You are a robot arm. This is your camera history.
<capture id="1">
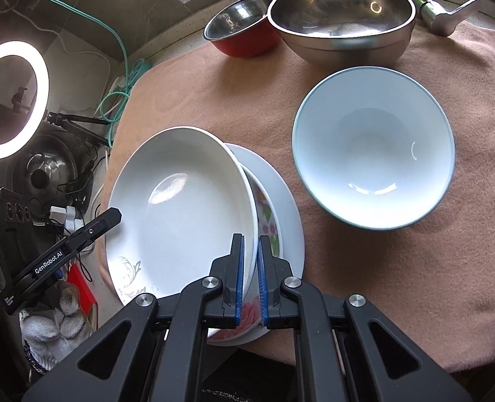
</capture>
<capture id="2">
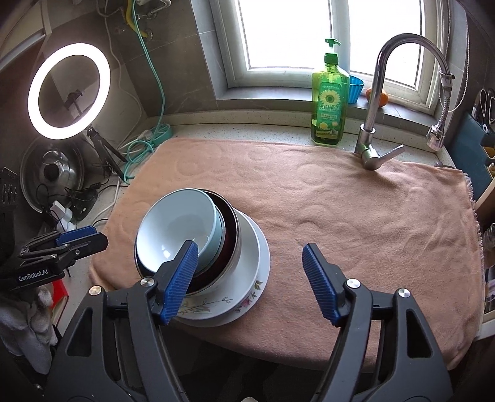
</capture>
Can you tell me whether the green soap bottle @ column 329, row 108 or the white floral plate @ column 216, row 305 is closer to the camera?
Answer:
white floral plate
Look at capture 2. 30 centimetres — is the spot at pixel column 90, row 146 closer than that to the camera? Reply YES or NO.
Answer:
NO.
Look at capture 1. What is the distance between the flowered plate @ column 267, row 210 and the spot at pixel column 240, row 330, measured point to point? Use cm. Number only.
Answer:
9.6
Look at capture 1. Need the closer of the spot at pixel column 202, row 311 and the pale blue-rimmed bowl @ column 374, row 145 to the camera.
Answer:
spot at pixel column 202, row 311
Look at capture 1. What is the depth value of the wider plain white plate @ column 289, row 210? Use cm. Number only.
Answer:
15.3
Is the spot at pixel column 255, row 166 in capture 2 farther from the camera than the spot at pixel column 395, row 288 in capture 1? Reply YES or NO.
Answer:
YES.
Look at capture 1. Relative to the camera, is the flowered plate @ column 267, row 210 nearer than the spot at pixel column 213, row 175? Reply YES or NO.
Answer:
YES.
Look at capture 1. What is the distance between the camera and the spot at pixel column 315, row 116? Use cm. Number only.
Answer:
13.1
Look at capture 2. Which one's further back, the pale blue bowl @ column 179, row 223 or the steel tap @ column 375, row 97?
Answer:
steel tap
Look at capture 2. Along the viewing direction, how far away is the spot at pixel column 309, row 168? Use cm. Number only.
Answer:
38.3
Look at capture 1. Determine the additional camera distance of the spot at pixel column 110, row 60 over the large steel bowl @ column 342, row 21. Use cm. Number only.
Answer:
32.8
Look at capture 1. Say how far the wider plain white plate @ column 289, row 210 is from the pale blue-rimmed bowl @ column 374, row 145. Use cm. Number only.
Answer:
8.4
